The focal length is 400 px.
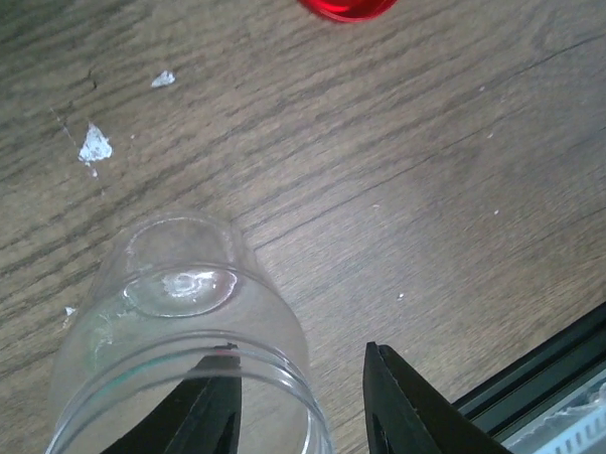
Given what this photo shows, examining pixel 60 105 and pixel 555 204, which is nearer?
pixel 60 105

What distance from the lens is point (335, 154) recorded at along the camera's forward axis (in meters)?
0.208

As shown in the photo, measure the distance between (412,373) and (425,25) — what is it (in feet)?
0.626

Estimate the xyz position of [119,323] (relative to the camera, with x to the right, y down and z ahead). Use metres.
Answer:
(-0.091, 0.048, 0.194)

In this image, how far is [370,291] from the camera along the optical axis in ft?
0.779

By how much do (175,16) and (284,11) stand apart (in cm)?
4.9

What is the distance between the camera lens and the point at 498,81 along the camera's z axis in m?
0.226

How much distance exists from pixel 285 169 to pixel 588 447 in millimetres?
370

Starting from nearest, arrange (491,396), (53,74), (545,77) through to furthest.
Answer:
(53,74), (545,77), (491,396)

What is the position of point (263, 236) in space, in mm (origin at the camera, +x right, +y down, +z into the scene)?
(-21, 5, 207)

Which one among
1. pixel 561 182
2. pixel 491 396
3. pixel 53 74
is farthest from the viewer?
pixel 491 396

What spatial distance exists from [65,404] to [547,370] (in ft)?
1.073

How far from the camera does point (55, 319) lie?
0.613 ft

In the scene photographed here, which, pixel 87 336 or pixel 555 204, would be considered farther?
pixel 555 204

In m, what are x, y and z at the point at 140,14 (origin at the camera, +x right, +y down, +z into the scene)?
(-0.069, -0.090, 0.165)

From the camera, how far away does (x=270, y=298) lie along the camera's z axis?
21.8cm

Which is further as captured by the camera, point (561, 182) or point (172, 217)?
point (561, 182)

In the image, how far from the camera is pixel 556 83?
0.239m

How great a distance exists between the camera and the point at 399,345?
255 mm

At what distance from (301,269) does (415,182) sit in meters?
0.082

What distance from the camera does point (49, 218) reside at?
0.574 feet

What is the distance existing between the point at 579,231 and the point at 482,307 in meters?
0.091

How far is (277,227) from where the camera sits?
0.684ft
